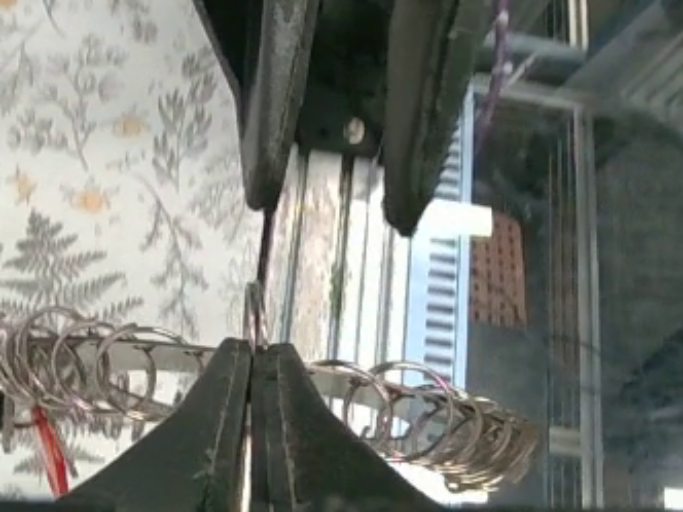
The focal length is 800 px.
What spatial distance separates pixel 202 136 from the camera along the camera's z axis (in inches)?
20.46

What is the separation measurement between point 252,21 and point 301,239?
361mm

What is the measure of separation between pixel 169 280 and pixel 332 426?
39.7 centimetres

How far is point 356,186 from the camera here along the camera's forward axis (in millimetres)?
530

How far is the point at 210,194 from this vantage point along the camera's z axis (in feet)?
1.66

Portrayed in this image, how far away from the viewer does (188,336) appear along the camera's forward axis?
18.56 inches

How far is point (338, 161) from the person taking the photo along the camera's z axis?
0.53m

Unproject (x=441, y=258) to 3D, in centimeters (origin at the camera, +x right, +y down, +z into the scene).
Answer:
(6.3, 0.1, 52.5)

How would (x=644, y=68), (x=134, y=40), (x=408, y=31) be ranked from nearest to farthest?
1. (x=408, y=31)
2. (x=134, y=40)
3. (x=644, y=68)

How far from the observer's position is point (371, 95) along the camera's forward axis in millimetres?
543

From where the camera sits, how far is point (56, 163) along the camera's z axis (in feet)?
1.61

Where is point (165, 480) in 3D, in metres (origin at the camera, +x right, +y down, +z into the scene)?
(-0.018, 0.023, 0.080)

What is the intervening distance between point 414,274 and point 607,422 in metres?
0.15

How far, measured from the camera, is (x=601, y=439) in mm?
506

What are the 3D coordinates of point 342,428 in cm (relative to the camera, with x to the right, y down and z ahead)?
(0.0, 2.1, 9.8)

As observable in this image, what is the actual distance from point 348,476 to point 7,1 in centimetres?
53.4

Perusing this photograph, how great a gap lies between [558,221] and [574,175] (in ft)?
0.13

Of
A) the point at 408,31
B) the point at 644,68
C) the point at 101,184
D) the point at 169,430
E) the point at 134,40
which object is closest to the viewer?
the point at 169,430

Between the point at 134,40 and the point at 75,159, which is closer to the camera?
the point at 75,159

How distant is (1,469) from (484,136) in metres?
0.38

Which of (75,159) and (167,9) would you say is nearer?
(75,159)

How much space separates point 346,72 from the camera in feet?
1.78

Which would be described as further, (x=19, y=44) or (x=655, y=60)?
(x=655, y=60)
